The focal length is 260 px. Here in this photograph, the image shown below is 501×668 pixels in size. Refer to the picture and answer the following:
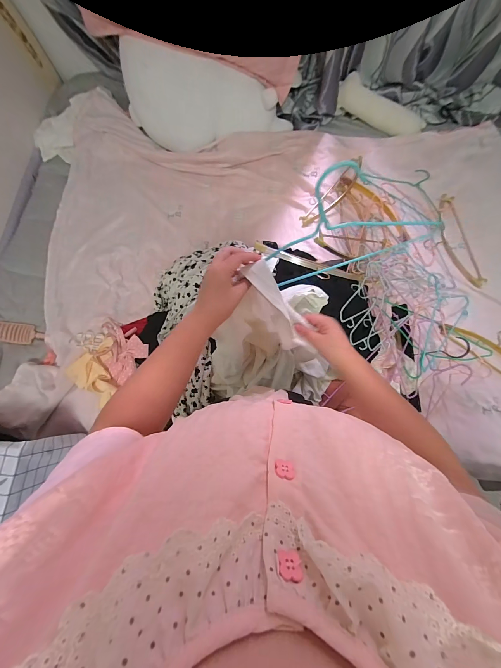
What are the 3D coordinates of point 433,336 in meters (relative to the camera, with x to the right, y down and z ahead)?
(0.604, 0.007, 0.871)

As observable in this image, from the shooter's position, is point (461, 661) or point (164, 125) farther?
point (164, 125)

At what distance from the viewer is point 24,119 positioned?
1023 millimetres

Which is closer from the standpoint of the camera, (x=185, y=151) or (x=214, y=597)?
(x=214, y=597)

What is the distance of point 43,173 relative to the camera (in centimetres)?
102.5

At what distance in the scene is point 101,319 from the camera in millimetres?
898

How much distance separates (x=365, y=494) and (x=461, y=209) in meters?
1.19

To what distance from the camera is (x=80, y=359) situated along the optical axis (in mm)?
854

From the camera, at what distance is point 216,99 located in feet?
3.15

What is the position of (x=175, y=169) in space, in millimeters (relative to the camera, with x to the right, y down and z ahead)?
(-304, -666, 1073)

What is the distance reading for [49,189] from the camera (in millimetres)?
1003

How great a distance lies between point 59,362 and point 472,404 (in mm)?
1335

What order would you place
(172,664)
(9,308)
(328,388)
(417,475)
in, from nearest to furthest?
(172,664) < (417,475) < (328,388) < (9,308)

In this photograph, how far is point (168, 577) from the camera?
5.41 inches

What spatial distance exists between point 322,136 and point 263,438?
127.8 cm

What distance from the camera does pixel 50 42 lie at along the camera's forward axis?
102.9cm

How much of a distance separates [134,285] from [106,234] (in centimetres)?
23.0

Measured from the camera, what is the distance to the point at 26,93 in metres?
1.01

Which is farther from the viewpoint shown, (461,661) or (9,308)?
(9,308)

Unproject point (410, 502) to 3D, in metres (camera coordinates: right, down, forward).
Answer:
(0.116, 0.123, 0.192)

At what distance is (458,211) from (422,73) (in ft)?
1.80

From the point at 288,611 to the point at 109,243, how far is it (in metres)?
1.12

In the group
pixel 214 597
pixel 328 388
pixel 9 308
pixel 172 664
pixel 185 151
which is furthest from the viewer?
pixel 185 151
